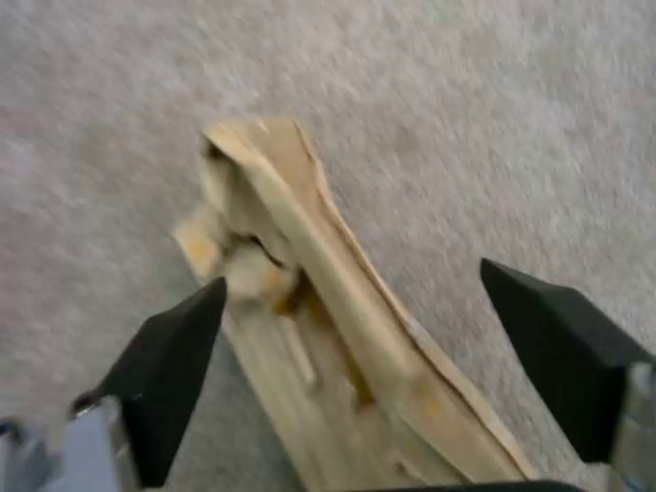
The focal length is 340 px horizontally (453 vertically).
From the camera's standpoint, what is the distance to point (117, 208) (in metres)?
0.16

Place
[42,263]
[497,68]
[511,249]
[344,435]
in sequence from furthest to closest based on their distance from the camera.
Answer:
1. [497,68]
2. [511,249]
3. [42,263]
4. [344,435]

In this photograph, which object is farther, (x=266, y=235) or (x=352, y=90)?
(x=352, y=90)

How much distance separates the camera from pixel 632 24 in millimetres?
288

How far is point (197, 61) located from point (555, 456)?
24.2 cm

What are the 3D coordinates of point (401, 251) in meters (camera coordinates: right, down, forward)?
(0.039, 0.004, 0.177)

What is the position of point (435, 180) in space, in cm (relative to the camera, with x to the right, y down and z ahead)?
(6.3, -2.7, 19.7)

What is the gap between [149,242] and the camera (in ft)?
0.51

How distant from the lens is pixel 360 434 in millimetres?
110

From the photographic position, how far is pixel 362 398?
0.11 m

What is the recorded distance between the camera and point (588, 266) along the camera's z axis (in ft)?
0.64

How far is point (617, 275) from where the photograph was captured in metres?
0.20

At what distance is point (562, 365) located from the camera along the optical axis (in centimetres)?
8.6

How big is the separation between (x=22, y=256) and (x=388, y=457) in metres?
0.16

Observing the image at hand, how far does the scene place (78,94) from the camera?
0.18 metres

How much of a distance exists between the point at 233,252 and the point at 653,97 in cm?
32.7

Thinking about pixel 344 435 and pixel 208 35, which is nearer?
pixel 344 435

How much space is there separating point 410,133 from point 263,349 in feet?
0.44

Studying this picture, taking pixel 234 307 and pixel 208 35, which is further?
pixel 208 35

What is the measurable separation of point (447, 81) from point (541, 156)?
0.07 meters

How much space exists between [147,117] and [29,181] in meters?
0.06

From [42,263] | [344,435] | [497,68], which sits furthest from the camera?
[497,68]

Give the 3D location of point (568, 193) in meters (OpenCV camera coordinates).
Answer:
(0.153, -0.023, 0.211)
